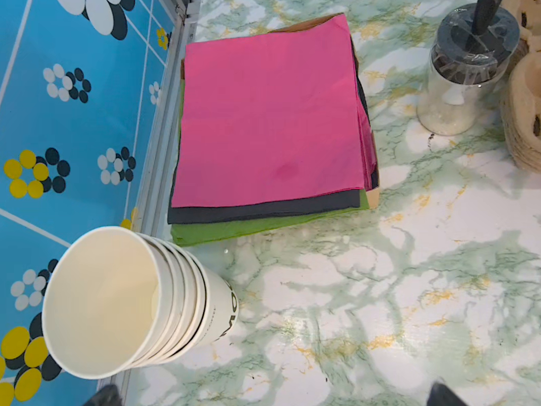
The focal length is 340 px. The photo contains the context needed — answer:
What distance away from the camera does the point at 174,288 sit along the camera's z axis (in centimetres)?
24.2

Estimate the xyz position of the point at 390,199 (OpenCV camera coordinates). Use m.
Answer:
(0.132, -0.004, 0.374)

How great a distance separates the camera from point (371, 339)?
1.107 ft

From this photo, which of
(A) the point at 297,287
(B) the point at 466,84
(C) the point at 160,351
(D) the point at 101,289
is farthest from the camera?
(A) the point at 297,287

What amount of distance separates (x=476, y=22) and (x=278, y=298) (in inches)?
11.62

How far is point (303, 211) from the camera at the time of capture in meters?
0.32

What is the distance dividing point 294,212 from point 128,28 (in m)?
0.37

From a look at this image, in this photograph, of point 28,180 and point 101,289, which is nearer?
point 101,289

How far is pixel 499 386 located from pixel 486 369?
0.01 meters

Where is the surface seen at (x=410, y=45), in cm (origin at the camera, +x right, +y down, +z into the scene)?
(17.3, -18.1, 42.4)

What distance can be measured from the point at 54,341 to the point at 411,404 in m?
0.30

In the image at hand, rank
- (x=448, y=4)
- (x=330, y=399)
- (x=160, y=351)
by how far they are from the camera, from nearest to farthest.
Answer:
(x=160, y=351) < (x=330, y=399) < (x=448, y=4)

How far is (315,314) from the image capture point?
357 millimetres

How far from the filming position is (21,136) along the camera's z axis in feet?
1.11

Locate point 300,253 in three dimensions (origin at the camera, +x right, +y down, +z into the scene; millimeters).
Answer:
(35, 52, 380)

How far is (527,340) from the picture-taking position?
30.6cm

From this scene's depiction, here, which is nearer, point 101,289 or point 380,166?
point 101,289

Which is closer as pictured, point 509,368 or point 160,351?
point 160,351

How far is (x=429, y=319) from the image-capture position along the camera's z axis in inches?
13.01

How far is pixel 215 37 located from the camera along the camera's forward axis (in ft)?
1.67

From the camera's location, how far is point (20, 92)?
337 mm

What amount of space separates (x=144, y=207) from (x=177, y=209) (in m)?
0.16

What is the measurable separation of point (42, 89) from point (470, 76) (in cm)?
41.7
